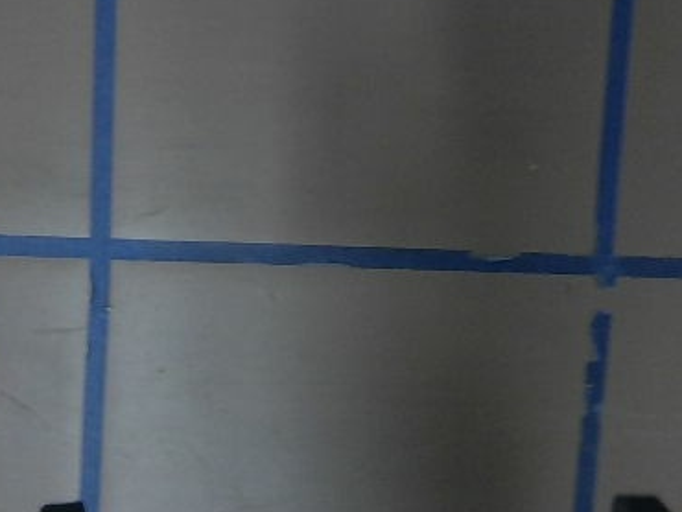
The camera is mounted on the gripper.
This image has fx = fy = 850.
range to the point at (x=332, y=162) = 405 mm.
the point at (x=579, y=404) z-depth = 429 mm.
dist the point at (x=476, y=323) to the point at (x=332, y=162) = 104 mm.
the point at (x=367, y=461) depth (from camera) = 425 mm.
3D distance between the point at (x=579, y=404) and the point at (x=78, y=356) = 244 mm.
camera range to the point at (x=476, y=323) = 420 mm.
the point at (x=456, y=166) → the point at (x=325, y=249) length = 74 mm.
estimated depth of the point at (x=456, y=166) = 409 mm.
